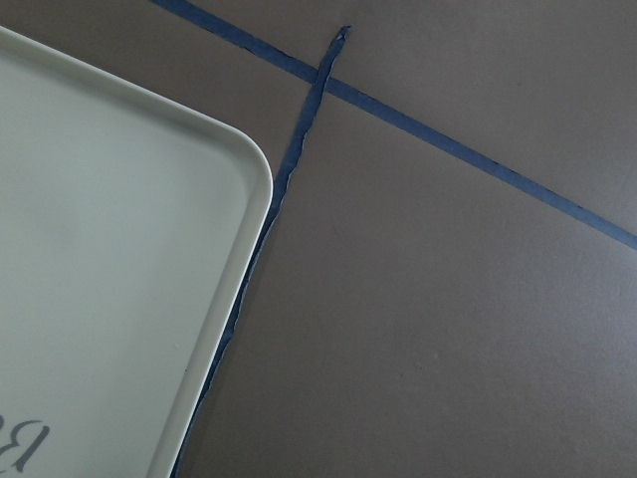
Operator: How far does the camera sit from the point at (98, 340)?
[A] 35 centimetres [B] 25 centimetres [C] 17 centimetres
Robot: [B]
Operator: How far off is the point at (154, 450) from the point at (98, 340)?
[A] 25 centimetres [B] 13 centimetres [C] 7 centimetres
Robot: [C]
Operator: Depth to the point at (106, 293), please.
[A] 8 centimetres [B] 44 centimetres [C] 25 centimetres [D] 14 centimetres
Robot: [C]
